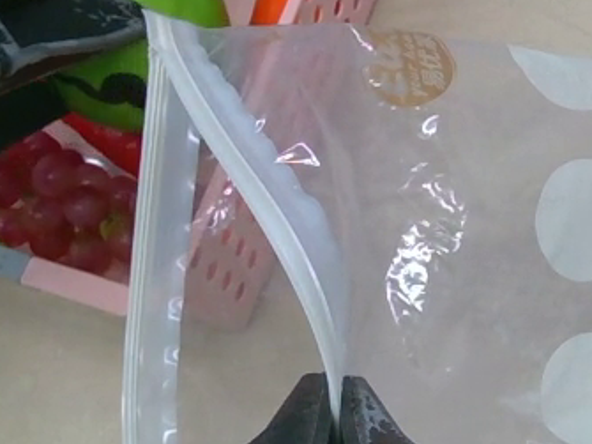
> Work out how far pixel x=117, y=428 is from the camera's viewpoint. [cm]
It's about 35.1 cm away.
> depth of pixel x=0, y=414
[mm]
About 374 mm.
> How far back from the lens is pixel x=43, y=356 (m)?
Roughly 0.377 m from the viewpoint.
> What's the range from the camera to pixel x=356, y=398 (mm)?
I'd say 123 mm.
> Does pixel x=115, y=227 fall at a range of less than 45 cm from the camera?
Yes.
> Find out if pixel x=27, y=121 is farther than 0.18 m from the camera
Yes.
